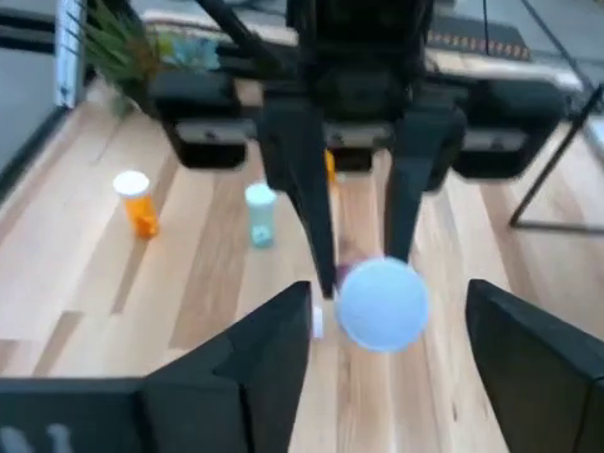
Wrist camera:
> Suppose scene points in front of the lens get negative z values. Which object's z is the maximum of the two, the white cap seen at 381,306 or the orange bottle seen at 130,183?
The white cap.
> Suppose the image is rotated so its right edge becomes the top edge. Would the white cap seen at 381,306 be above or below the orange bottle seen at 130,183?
Above.
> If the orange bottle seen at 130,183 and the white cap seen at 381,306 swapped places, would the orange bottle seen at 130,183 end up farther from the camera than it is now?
No.
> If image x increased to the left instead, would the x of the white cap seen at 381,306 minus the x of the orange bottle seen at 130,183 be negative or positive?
Negative.
